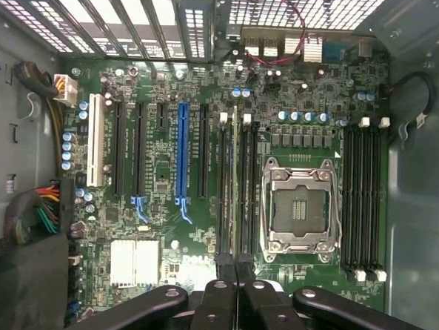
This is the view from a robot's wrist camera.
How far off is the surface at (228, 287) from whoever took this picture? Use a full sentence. The estimated depth of the surface at (228, 287) from the camera is 4.2 in.
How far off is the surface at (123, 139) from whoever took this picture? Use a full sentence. The estimated depth of the surface at (123, 139) from the camera is 11.1 in.
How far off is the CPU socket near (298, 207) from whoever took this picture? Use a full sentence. The estimated depth of the CPU socket near (298, 207) from the camera is 11.2 in.
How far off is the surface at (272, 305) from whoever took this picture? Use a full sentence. The estimated depth of the surface at (272, 305) from the camera is 3.6 in.
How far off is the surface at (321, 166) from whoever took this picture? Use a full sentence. The estimated depth of the surface at (321, 166) from the camera is 11.4 in.
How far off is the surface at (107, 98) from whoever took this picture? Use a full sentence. The estimated depth of the surface at (107, 98) from the camera is 10.8 in.
